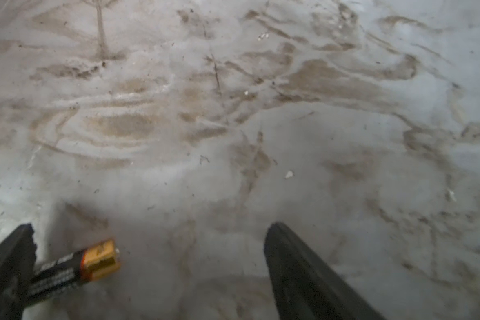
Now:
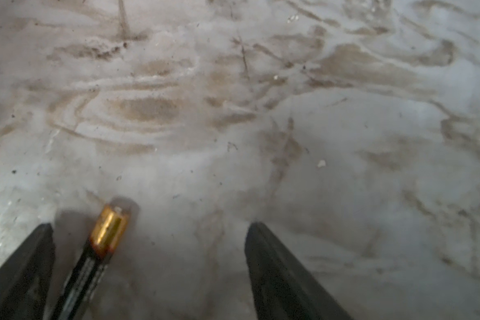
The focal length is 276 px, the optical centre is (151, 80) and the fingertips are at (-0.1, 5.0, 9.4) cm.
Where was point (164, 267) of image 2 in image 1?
[139, 275]
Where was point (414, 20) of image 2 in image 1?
[379, 36]
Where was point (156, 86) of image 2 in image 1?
[132, 103]
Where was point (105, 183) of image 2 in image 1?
[84, 196]
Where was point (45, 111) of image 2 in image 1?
[28, 128]
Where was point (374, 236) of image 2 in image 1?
[338, 243]
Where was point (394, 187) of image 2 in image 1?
[358, 196]
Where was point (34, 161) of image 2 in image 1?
[17, 176]
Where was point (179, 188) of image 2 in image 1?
[153, 200]
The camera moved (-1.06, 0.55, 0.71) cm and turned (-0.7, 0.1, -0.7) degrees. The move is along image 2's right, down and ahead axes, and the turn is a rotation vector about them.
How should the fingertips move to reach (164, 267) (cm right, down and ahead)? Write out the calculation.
Match in image 1: (139, 275)
Lens distortion: small
Without the rotation = (139, 275) rotated by (0.7, -0.1, 0.7) degrees = (136, 270)
Shift in x = 136 − 164 = -28 px
Pixels from centre = 136 − 151 = -15 px
Depth = (focal length × move right − pixels from centre × move ahead) / shift = (276 × (-1.06) − (-15) × 0.71) / (-28) = (-292.56 − (-10.65)) / (-28) = -281.91 / (-28) = 10.1 cm
Right of the camera ≈ 0.5 cm
Down from the camera ≈ 6.4 cm
From the fingertips = (right, down, depth) − fingertips = (0.5, 6.4, 10.1) − (-0.1, 5.0, 9.4) = (0.6, 1.4, 0.7) cm
If I closed now, would that point be between the fingertips? maybe
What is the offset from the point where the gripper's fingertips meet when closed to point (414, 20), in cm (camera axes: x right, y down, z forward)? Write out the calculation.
Match in image 1: (379, 36)
Lens distortion: small
Without the rotation = (379, 36) rotated by (0.7, -0.1, 0.7) degrees = (379, 35)
Shift in x = 379 − 414 = -35 px
Pixels from centre = 379 − 151 = 228 px
Depth = (focal length × move right − pixels from centre × move ahead) / shift = (276 × (-1.06) − 228 × 0.71) / (-35) = (-292.56 − 161.88) / (-35) = -454.44 / (-35) = 13.0 cm
Right of the camera = (x − centre x) × depth / focal length = (414 − 151) × 13.0 / 276 = 12.4 cm
Down from the camera = (y − centre y) × depth / focal length = (20 − 80) × 13.0 / 276 = -2.8 cm
From the fingertips = (right, down, depth) − fingertips = (12.4, -2.8, 13.0) − (-0.1, 5.0, 9.4) = (12.5, -7.8, 3.6) cm
If I closed now, would that point be between the fingertips? no
